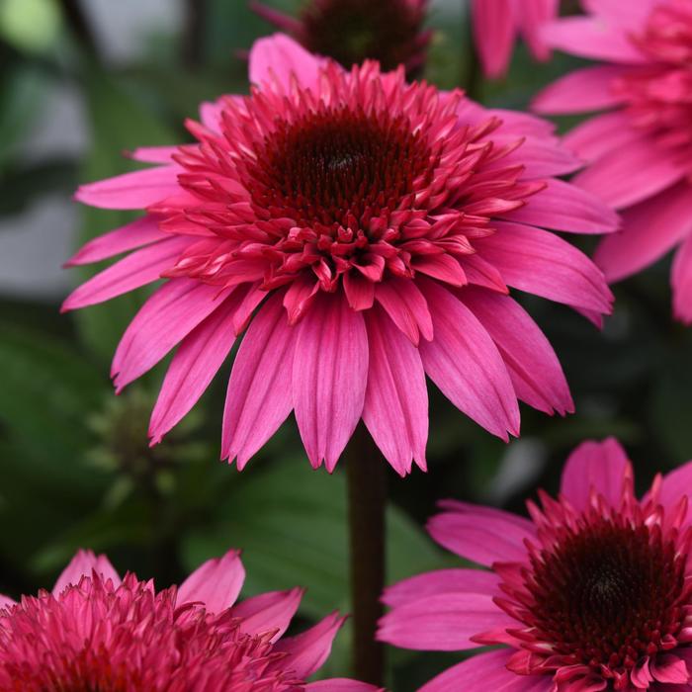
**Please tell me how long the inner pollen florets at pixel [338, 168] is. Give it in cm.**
Roughly 3.1 centimetres.

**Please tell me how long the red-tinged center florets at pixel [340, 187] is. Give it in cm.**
Roughly 6.1 centimetres.

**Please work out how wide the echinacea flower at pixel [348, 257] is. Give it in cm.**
Just about 8.8 centimetres.

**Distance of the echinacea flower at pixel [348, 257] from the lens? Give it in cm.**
Approximately 30.3 centimetres.

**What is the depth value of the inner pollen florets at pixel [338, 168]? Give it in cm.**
30.8 centimetres or so.

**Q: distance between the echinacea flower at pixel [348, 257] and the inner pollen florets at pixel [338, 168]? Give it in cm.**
1.6 centimetres

